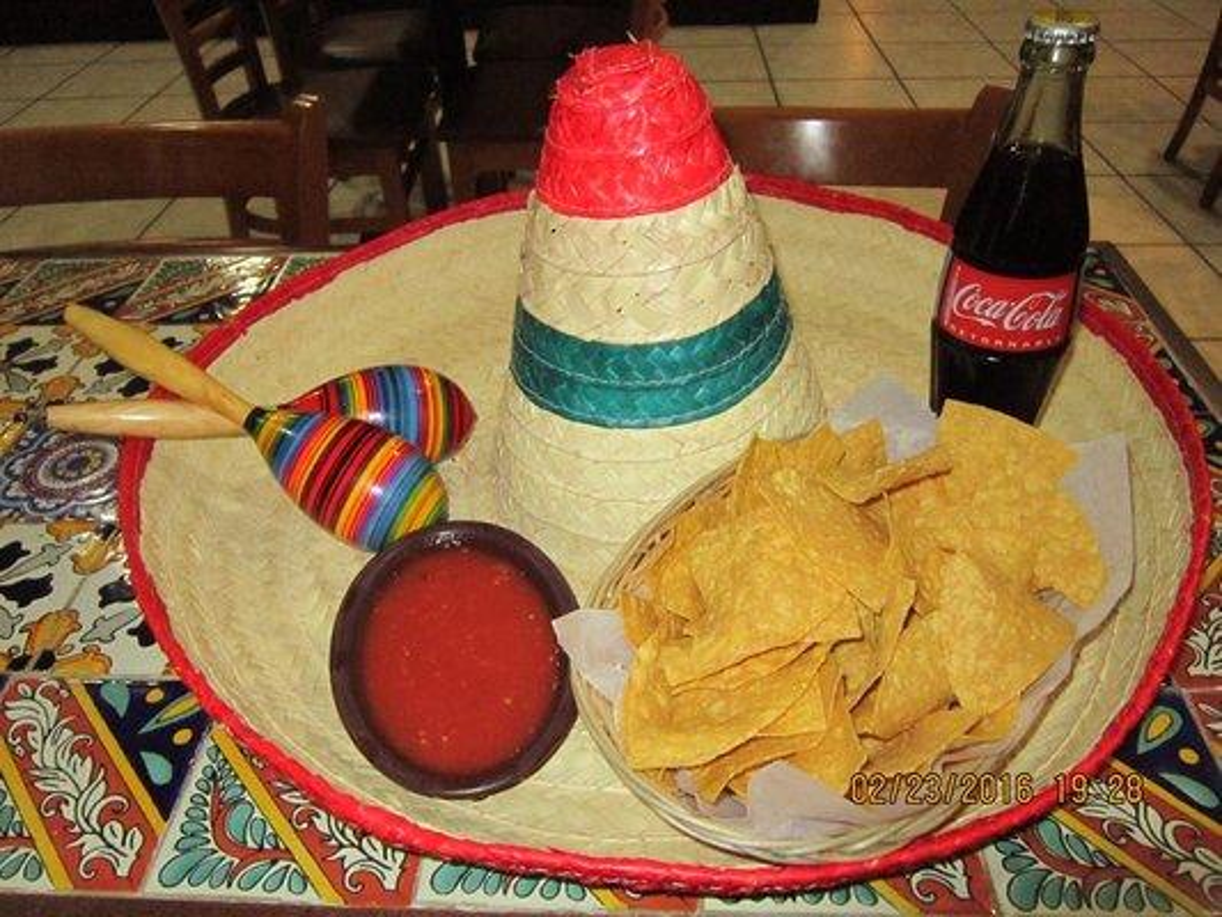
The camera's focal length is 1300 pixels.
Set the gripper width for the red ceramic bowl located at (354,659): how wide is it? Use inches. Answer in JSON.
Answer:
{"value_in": 5.0}
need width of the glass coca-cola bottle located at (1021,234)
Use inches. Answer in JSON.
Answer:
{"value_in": 2.8}
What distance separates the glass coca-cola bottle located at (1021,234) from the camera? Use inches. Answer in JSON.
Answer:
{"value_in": 27.7}
